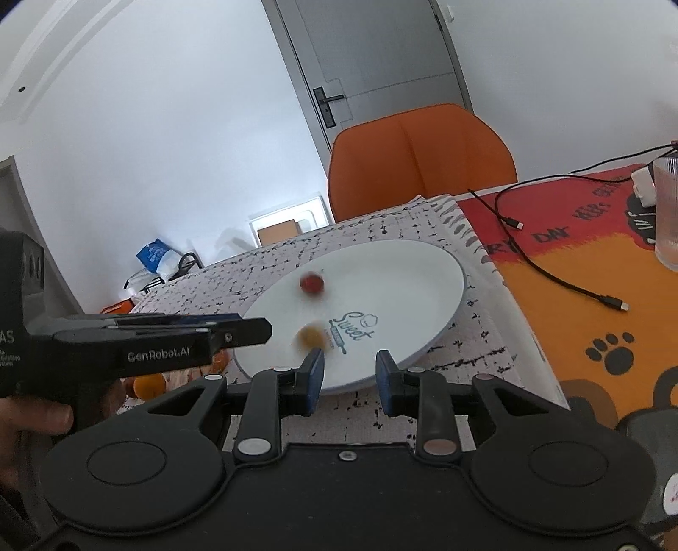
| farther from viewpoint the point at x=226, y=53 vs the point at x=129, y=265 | the point at x=129, y=265 |
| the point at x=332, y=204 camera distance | 0.73 m |
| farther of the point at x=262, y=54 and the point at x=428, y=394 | the point at x=262, y=54 |
